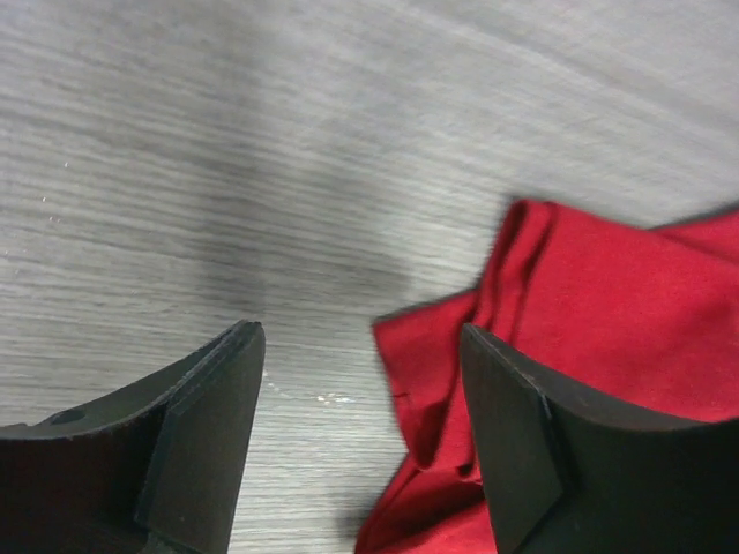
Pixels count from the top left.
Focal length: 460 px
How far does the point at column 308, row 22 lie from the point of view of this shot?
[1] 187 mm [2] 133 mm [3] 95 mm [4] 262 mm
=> [2] 133 mm
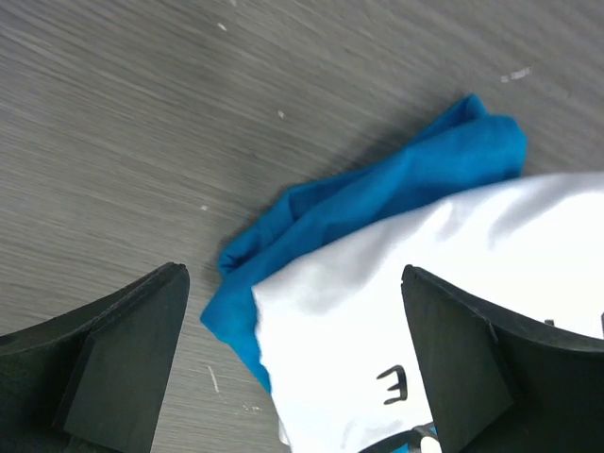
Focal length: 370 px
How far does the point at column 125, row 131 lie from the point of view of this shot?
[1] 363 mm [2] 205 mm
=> [2] 205 mm
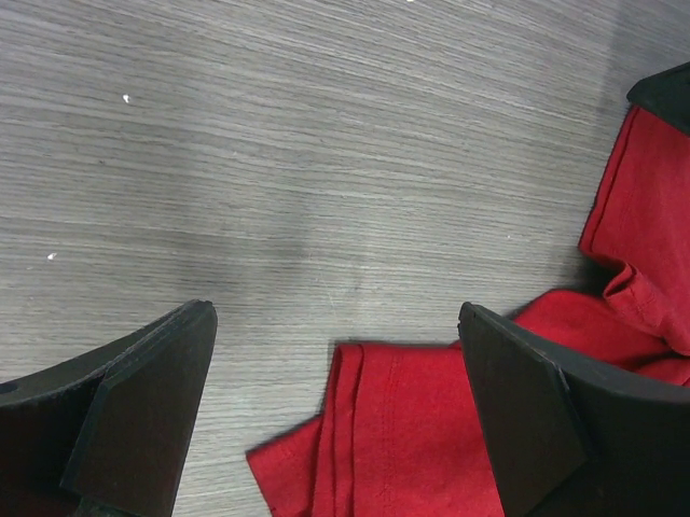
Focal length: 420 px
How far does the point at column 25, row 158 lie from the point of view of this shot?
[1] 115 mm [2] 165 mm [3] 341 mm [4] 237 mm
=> [2] 165 mm
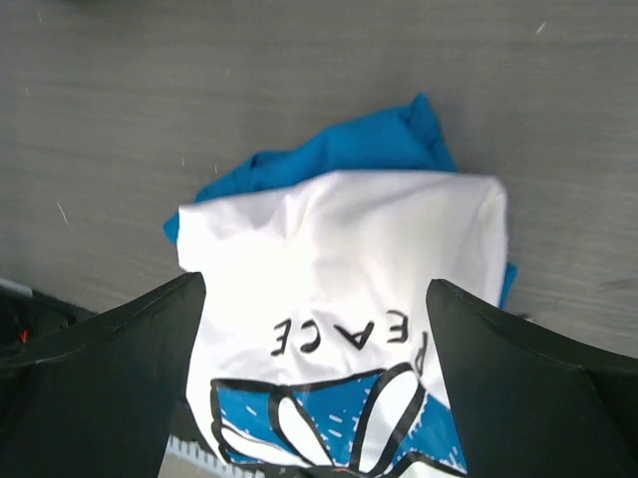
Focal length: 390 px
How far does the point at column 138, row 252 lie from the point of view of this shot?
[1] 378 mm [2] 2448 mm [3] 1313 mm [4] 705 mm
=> [1] 378 mm
